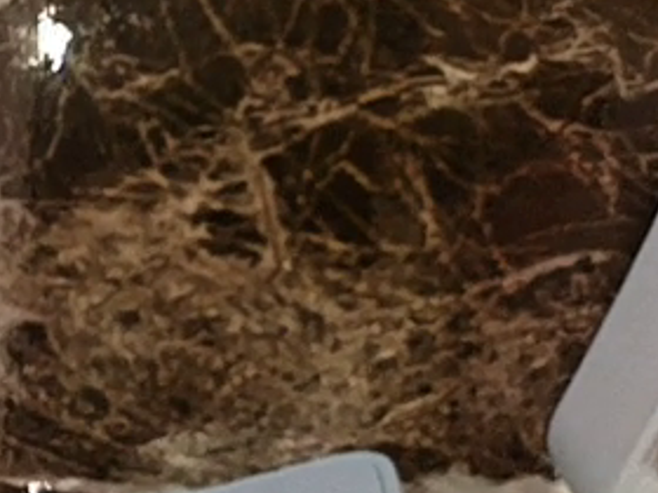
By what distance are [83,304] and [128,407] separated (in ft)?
0.05

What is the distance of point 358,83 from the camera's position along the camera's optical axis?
0.314ft

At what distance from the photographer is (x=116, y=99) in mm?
95

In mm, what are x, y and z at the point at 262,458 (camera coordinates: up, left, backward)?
(-27, 8, -101)

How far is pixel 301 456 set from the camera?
3.98 inches

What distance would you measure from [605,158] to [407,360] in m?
0.04

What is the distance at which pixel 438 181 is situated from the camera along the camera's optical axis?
0.10 m

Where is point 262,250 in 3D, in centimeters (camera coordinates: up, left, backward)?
(0.0, 0.8, -9.8)

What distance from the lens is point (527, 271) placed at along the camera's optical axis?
0.10 metres

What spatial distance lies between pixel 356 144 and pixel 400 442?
3.8cm

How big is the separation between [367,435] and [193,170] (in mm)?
40

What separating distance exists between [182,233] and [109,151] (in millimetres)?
13

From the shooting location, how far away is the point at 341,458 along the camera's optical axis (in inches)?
3.92

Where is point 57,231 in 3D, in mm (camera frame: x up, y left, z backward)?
(1, 34, -97)

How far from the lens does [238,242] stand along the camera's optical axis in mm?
97

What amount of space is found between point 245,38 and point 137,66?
14mm

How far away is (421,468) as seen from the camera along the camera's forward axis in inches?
4.01

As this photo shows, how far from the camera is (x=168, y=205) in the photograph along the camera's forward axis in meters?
0.10
